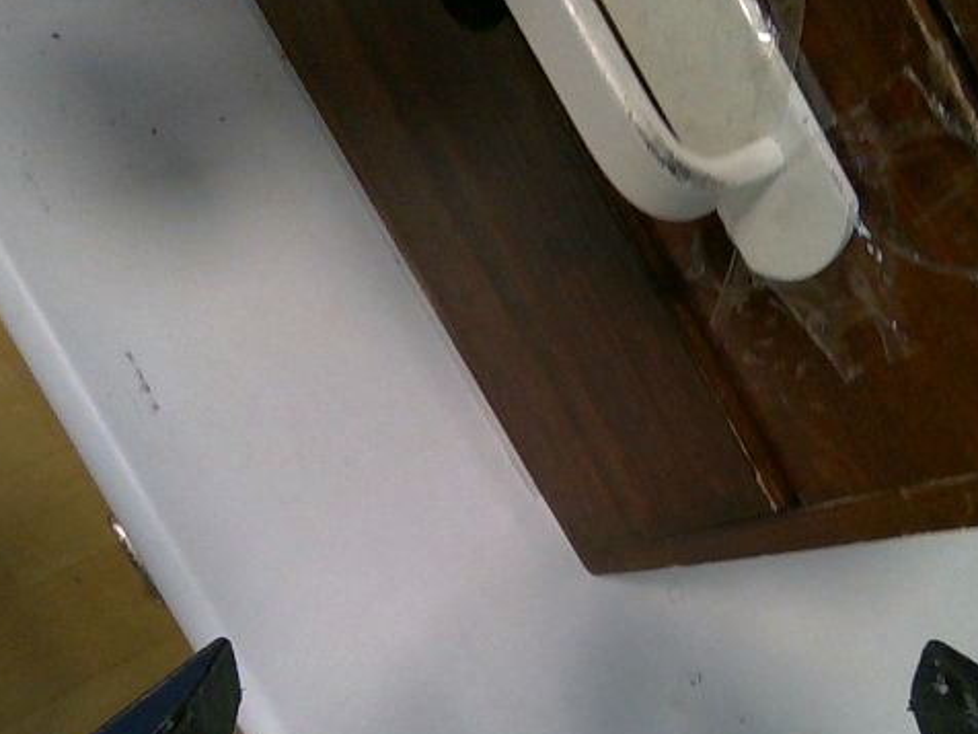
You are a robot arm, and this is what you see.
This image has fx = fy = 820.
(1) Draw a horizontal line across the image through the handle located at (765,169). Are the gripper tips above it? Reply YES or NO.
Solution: NO
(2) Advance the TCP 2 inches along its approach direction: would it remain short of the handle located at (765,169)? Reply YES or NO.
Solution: YES
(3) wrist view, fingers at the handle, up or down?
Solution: Up
